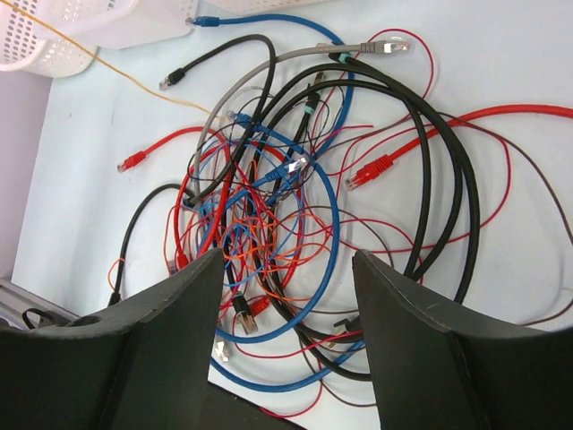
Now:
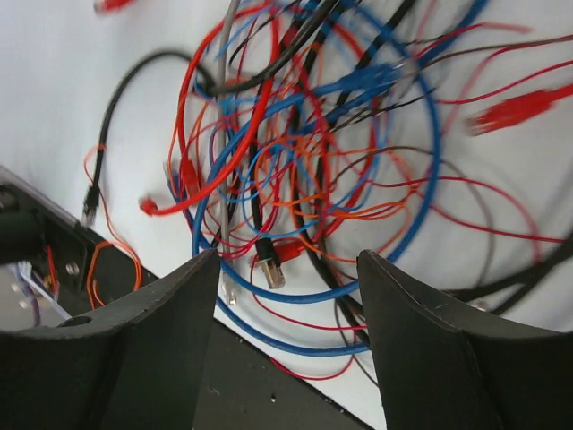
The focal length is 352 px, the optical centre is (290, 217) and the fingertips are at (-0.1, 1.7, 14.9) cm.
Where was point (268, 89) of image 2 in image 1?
[224, 189]
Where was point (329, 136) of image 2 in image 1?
[270, 213]
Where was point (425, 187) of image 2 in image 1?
[334, 230]
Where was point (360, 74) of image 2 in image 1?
[277, 168]
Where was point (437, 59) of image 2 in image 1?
[324, 152]
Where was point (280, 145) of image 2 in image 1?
[240, 225]
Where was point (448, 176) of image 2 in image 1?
[348, 220]
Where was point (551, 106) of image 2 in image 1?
[393, 163]
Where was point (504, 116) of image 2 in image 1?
[366, 174]
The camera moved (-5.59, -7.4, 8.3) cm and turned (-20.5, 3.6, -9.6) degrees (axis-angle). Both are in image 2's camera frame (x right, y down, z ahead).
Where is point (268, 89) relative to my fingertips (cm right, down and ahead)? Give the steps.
Match in image 1: (224, 189)
Lens distortion: small
Without the rotation = (224, 189) rotated by (20.5, -3.6, 9.6) degrees = (210, 37)
Parallax in x = 210 − 268 = -58 px
Pixels from centre = 210 − 290 = -80 px
Depth = (focal length × move right − pixels from centre × move ahead) / parallax = (352 × (-5.59) − (-80) × 8.3) / (-58) = (-1967.68 − (-664)) / (-58) = -1303.68 / (-58) = 22.5 cm
Right of the camera = (x − centre x) × depth / focal length = (268 − 290) × 22.5 / 352 = -1.4 cm
Down from the camera = (y − centre y) × depth / focal length = (89 − 217) × 22.5 / 352 = -8.2 cm
Offset = (right, down, depth) − fingertips = (-1.4, -8.2, 22.5) − (-0.1, 1.7, 14.9) = (-1.3, -9.9, 7.6) cm
Between the fingers? no
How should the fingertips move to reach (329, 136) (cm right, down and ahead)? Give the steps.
Match in image 1: (270, 213)
Lens distortion: small
Without the rotation = (270, 213) rotated by (20.5, -3.6, 9.6) degrees = (257, 75)
Parallax in x = 257 − 329 = -72 px
Pixels from centre = 257 − 290 = -33 px
Depth = (focal length × move right − pixels from centre × move ahead) / parallax = (352 × (-5.59) − (-33) × 8.3) / (-72) = (-1967.68 − (-273.9)) / (-72) = -1693.78 / (-72) = 23.5 cm
Right of the camera = (x − centre x) × depth / focal length = (329 − 290) × 23.5 / 352 = 2.6 cm
Down from the camera = (y − centre y) × depth / focal length = (136 − 217) × 23.5 / 352 = -5.4 cm
Offset = (right, down, depth) − fingertips = (2.6, -5.4, 23.5) − (-0.1, 1.7, 14.9) = (2.7, -7.1, 8.6) cm
Between the fingers? no
